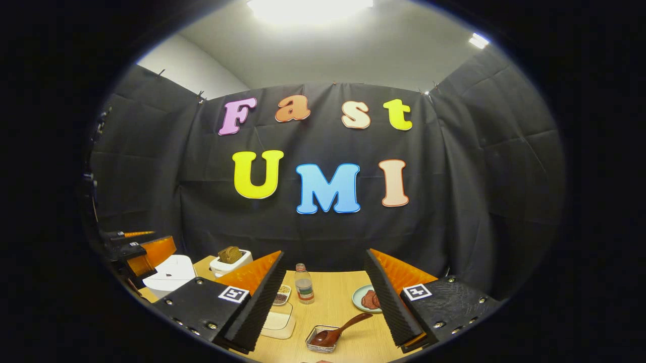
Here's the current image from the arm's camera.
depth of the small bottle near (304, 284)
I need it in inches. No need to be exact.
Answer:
That's 18 inches.
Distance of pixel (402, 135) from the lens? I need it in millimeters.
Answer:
Roughly 947 millimeters from the viewpoint.
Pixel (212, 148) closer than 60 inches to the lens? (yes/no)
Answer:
Yes
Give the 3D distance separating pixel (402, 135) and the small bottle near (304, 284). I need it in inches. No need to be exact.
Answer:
Looks like 43 inches.
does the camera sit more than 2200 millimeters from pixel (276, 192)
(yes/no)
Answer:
No
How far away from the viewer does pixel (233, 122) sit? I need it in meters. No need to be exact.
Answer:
I'd estimate 0.90 meters.
